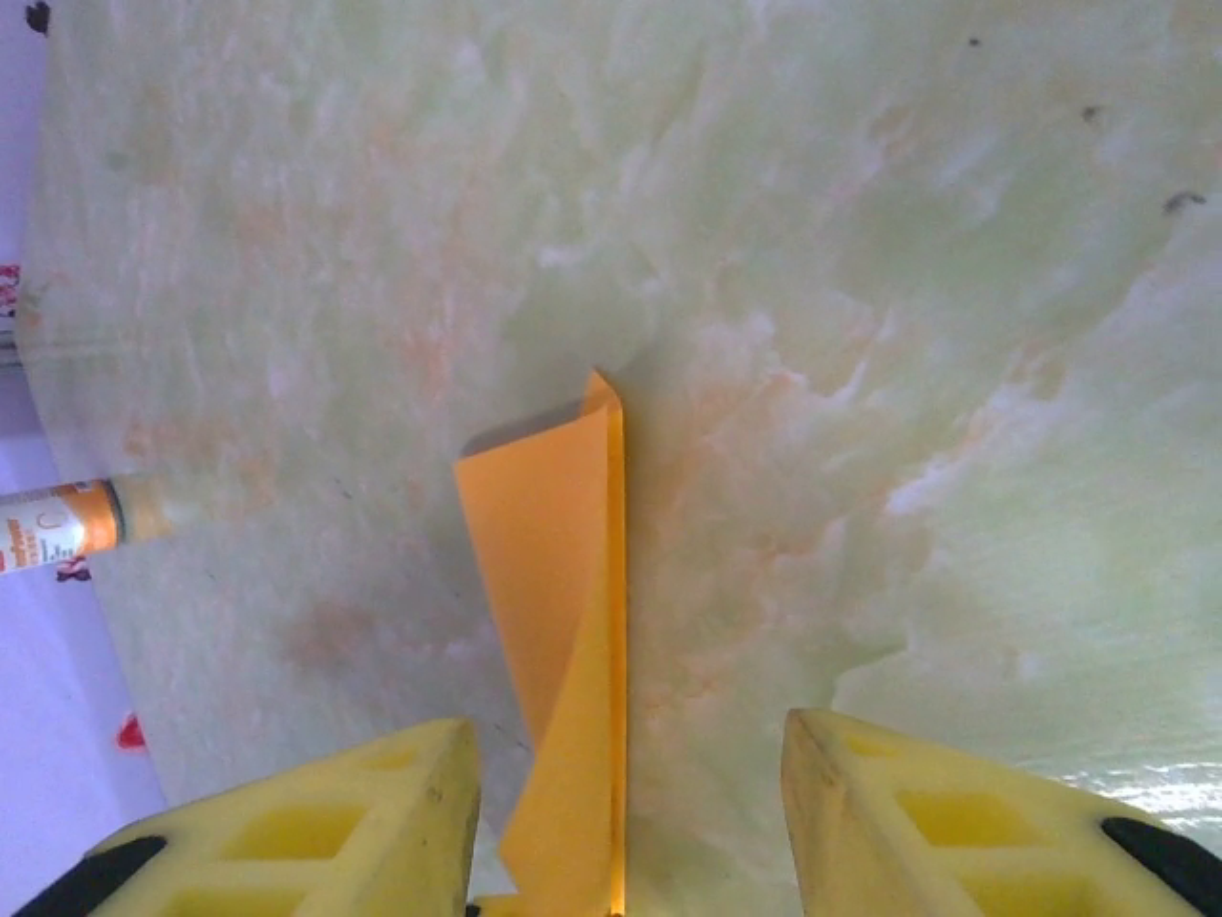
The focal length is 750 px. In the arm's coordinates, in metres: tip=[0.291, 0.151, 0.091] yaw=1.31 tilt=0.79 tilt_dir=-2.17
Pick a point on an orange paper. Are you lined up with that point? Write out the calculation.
Orange paper: at (541, 495)
Going straight down, the gripper lands at: (900, 580)
Gap right in the image ≈ -0.104 m
Gap up in the image ≈ 0.002 m
Image right, in the arm's axes = (cos(yaw), sin(yaw)) = (cos(1.31), sin(1.31)) = (0.258, 0.966)
Image up, in the arm's axes = (-sin(yaw), cos(yaw)) = (-0.966, 0.258)
Move = gap right * image right + gap up * image up = -0.104 * (0.258, 0.966) + 0.002 * (-0.966, 0.258) = (-0.029, -0.100) m
Goal = tip + move = (0.291, 0.151) + (-0.029, -0.100) = (0.262, 0.051) m
Length of the move = sqrt((-0.029)^2 + (-0.100)^2) = 0.104 m
Lined up (within 0.02 m)? 0.104 >= 0.02, so no
